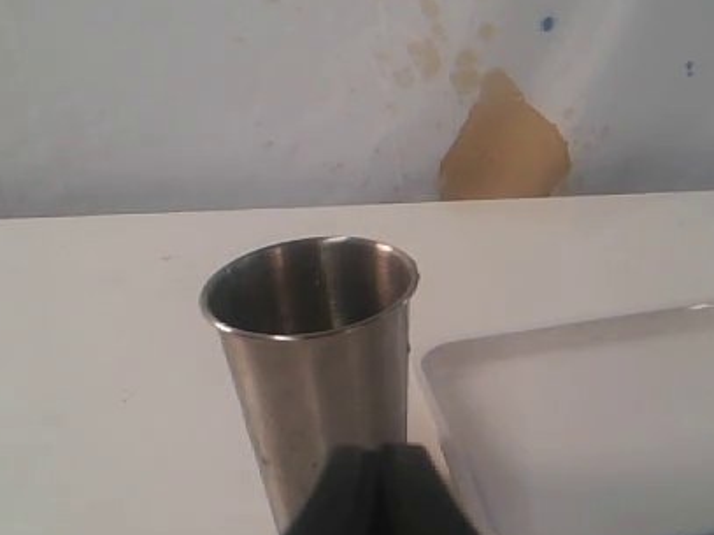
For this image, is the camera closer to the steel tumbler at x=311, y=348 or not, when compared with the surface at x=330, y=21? Yes.
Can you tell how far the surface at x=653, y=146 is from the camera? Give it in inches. About 28.0 in.
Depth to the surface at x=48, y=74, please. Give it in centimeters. I'd say 69.6 cm.
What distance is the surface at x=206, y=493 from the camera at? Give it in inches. 15.9 in from the camera.
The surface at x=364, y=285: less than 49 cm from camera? Yes.
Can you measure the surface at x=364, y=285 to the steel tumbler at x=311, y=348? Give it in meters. The distance is about 0.067 m.
